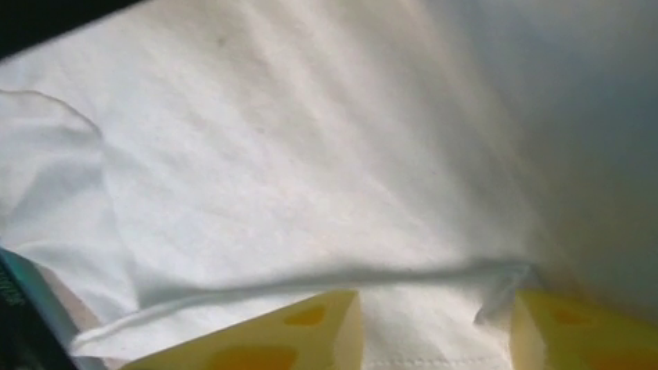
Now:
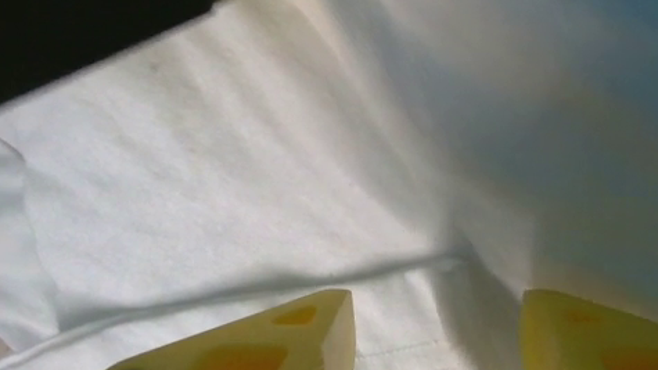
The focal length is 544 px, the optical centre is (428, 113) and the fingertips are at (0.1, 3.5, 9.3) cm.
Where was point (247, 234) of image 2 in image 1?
[318, 222]
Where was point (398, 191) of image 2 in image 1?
[486, 182]
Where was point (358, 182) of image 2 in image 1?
[440, 170]
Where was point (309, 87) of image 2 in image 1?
[386, 62]
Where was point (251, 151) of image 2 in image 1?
[322, 133]
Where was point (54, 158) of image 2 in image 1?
[129, 135]
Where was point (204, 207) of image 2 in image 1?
[274, 191]
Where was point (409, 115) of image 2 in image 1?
[500, 93]
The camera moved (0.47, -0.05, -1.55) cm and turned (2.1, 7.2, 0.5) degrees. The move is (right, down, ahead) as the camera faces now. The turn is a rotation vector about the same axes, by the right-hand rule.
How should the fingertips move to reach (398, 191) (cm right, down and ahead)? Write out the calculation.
Same point in image 1: (486, 182)
Lens distortion: small
Corrected for the turn = (486, 182) rotated by (-2.1, -7.2, -0.5) degrees = (418, 202)
Shift in x = 418 − 398 = 20 px
Pixels from centre = 418 − 428 = -10 px
Depth = (focal length × move right − pixels from centre × move ahead) / shift = (544 × 0.47 − (-10) × (-1.55)) / 20 = (255.68 − 15.5) / 20 = 240.18 / 20 = 12.0 cm
Right of the camera = (x − centre x) × depth / focal length = (398 − 428) × 12.0 / 544 = -0.7 cm
Down from the camera = (y − centre y) × depth / focal length = (191 − 113) × 12.0 / 544 = 1.7 cm
Offset = (right, down, depth) − fingertips = (-0.7, 1.7, 12.0) − (0.1, 3.5, 9.3) = (-0.8, -1.8, 2.7) cm
Would closing now pinch that exact spot? no
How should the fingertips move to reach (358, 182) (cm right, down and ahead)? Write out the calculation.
Same point in image 1: (440, 170)
Lens distortion: small
Corrected for the turn = (440, 170) rotated by (-2.1, -7.2, -0.5) degrees = (372, 191)
Shift in x = 372 − 358 = 14 px
Pixels from centre = 372 − 428 = -56 px
Depth = (focal length × move right − pixels from centre × move ahead) / shift = (544 × 0.47 − (-56) × (-1.55)) / 14 = (255.68 − 86.8) / 14 = 168.88 / 14 = 12.1 cm
Right of the camera = (x − centre x) × depth / focal length = (358 − 428) × 12.1 / 544 = -1.6 cm
Down from the camera = (y − centre y) × depth / focal length = (182 − 113) × 12.1 / 544 = 1.5 cm
Offset = (right, down, depth) − fingertips = (-1.6, 1.5, 12.1) − (0.1, 3.5, 9.3) = (-1.7, -2.0, 2.8) cm
Would closing now pinch that exact spot? no
